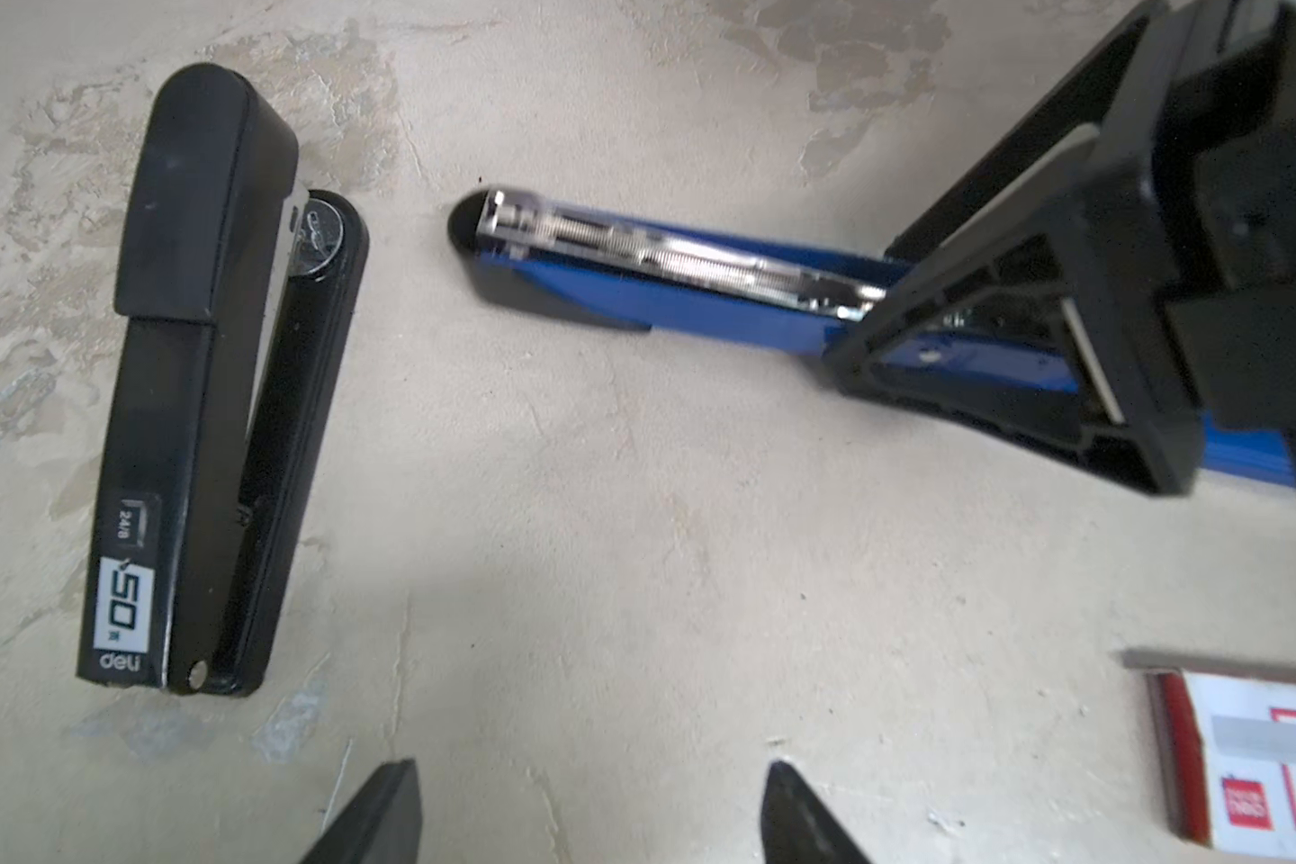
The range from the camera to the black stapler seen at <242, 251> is 153 mm.
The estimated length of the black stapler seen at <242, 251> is 138 mm.
